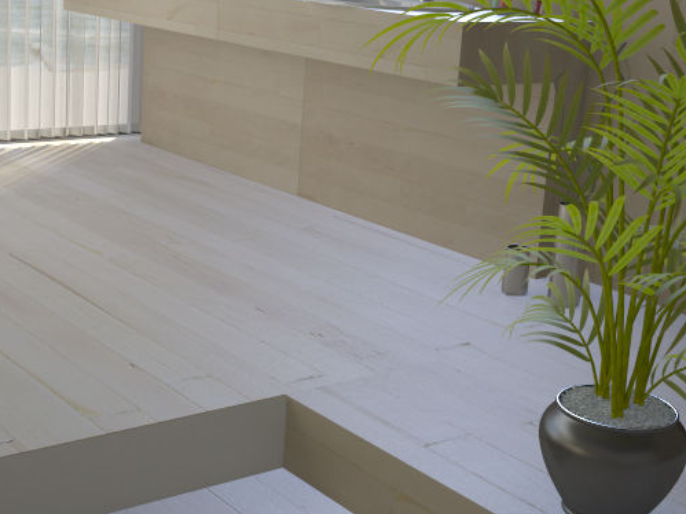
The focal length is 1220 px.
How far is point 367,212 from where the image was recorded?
4305mm

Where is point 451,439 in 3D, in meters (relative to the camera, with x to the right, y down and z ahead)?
(0.22, 0.37, 2.51)

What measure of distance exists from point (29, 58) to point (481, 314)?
2.71m

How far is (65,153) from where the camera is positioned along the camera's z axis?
5.14 m

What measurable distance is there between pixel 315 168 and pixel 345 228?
42 centimetres

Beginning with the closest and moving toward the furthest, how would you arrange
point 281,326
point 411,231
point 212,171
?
point 281,326
point 411,231
point 212,171

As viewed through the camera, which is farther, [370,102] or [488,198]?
[370,102]

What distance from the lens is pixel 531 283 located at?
3674 millimetres

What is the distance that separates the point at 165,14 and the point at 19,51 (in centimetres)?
98

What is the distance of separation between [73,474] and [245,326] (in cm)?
82

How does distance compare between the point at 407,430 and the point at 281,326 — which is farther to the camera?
the point at 281,326

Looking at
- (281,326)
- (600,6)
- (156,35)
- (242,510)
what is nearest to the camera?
(600,6)

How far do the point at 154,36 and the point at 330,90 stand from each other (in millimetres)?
1270

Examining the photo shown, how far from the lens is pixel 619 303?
210 centimetres

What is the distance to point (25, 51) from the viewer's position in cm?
511

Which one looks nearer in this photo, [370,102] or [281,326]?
[281,326]

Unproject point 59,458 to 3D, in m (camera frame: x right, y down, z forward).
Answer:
(-0.55, 0.39, 2.35)

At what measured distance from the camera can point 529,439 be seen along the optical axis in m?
2.55

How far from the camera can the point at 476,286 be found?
11.8 feet

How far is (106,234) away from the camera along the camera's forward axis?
12.8 ft

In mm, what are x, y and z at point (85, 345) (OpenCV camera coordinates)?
(-613, 211, 2883)

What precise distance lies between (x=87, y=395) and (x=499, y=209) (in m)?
1.65

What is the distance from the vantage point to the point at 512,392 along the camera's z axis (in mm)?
2796
